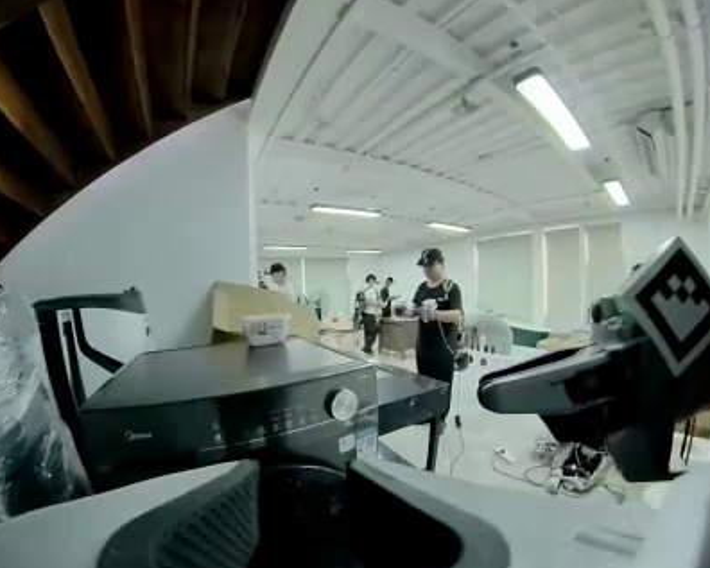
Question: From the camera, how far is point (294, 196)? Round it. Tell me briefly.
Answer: Around 14 ft.

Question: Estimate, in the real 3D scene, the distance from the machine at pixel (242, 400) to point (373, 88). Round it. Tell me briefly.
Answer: About 8 ft apart.

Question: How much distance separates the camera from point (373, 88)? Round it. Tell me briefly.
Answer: Around 7 ft.

